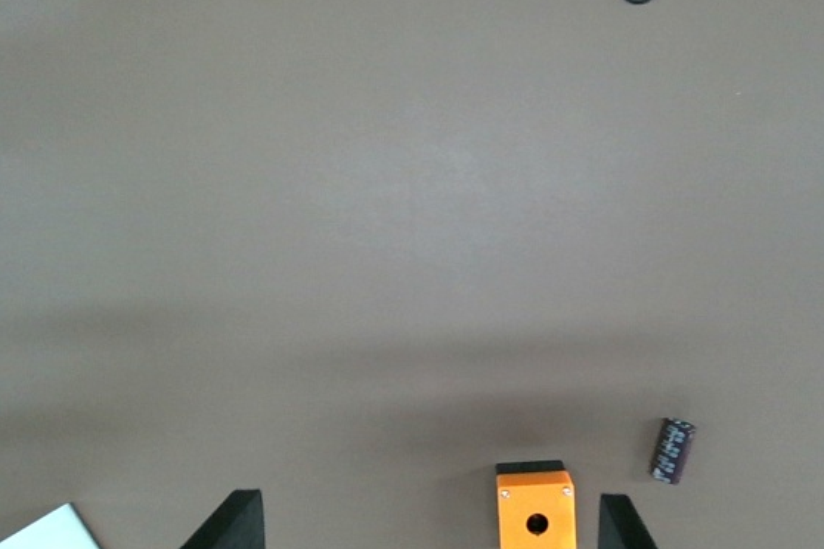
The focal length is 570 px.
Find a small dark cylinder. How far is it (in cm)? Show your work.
Position in the image: (675, 449)
Edge pixels: (663, 482), (680, 419)
Size in pixels = √((680 - 663)² + (482 - 419)²) = 65 px
Physical size ≈ 6.7 cm
Distance from the camera = focal length × physical size / size in pixels = 570 × 6.7 / 65 = 58.8 cm
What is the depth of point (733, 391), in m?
0.596
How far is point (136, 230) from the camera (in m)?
0.580
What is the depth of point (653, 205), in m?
0.578
